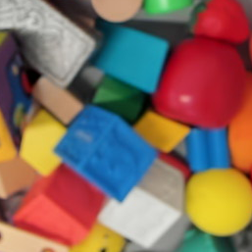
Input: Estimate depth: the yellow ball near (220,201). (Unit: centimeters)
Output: The camera is 44.7 cm from the yellow ball near (220,201).
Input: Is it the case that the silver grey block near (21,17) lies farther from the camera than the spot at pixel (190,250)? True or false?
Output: false
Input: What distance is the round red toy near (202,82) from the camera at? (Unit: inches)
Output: I'd say 15.7 in.
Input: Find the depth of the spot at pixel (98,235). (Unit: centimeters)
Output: 46.8 cm or so.
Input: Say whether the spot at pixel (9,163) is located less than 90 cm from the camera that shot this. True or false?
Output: true
